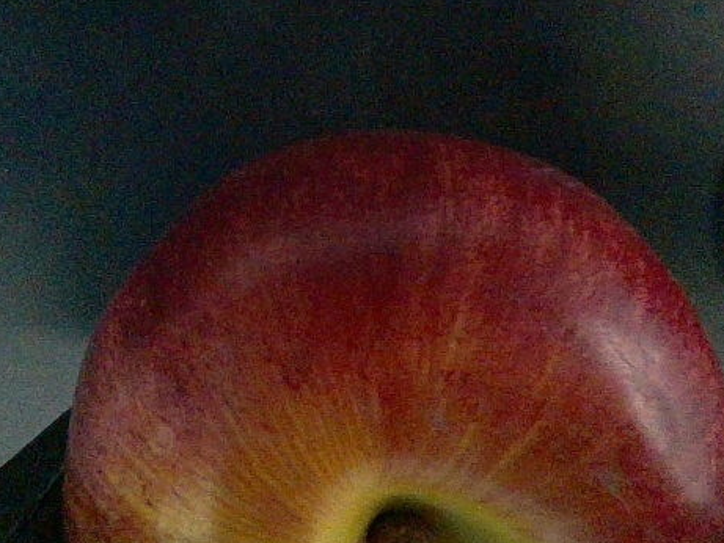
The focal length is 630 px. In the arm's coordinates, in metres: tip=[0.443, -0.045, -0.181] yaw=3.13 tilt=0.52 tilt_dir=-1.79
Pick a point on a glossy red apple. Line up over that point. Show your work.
Glossy red apple: pixel (402, 386)
Where the gripper would land: (369, 394)
Error right in the image ≈ -0.006 m (measured in the arm's xy plane; from this camera angle, the point appears right of the landing spot)
Error up in the image ≈ 0.011 m
Image right, in the arm's axes = (cos(yaw), sin(yaw)) = (cos(3.13), sin(3.13)) = (-1.000, 0.012)
Image up, in the arm's axes = (-sin(yaw), cos(yaw)) = (-0.012, -1.000)
Move = error right * image right + error up * image up = -0.006 * (-1.000, 0.012) + 0.011 * (-0.012, -1.000) = (0.006, -0.011) m
Goal = tip + move = (0.443, -0.045) + (0.006, -0.011) = (0.449, -0.056) m
Length of the move = sqrt(0.006^2 + (-0.011)^2) = 0.013 m
Already lined up (within 0.02 m)? 0.013 < 0.02, so yes
